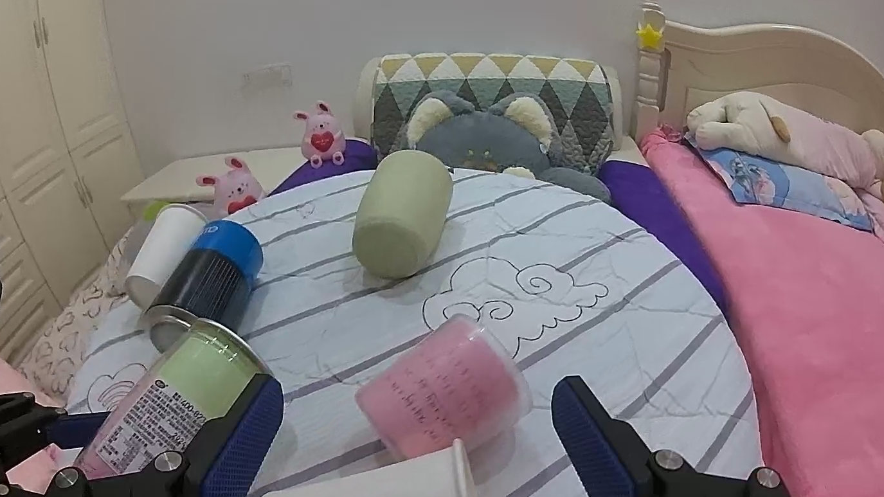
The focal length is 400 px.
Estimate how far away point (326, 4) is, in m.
1.042
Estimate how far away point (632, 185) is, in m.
0.761
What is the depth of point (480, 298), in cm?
29.4
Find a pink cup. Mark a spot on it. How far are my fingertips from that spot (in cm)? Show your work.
Where the fingertips would meet: pixel (419, 385), depth ≈ 12.9 cm
Pink cup: pixel (456, 385), depth ≈ 17.4 cm
Forward = object depth - fingertip depth = 17.4 - 12.9 = 4.5 cm
Right of the fingertips ≈ 1.7 cm
Down from the fingertips ≈ 1.3 cm
Total distance = sqrt(forward^2 + right^2 + down^2) = sqrt(4.5^2 + 1.7^2 + 1.3^2) = 5.0 cm
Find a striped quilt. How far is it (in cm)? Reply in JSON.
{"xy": [577, 292], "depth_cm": 28.9}
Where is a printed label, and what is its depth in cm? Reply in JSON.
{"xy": [163, 420], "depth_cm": 14.5}
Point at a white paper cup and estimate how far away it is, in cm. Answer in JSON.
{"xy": [177, 225], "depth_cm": 30.9}
